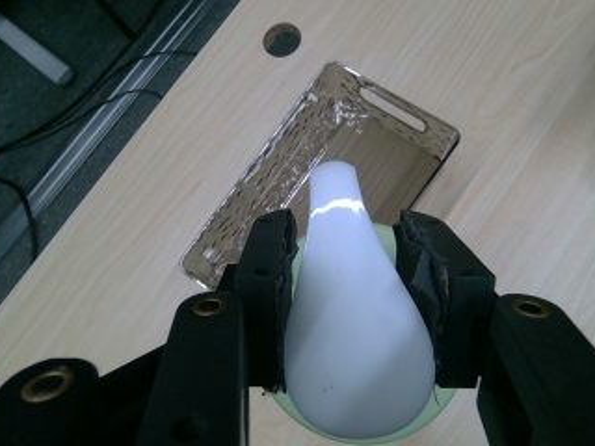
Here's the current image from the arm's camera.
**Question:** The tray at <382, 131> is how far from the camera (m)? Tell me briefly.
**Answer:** From where the picture was taken, the tray at <382, 131> is about 0.462 metres away.

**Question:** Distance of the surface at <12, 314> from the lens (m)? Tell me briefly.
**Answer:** The surface at <12, 314> has a depth from the camera of 0.509 metres.

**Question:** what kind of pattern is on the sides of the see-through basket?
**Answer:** Its sides have rows of small slot-like marks.

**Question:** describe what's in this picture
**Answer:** A black gripper is around a smooth white object with a narrow neck, above a round pale green item, with a translucent brownish basket behind it on a light wood table and cables on the dark floor.

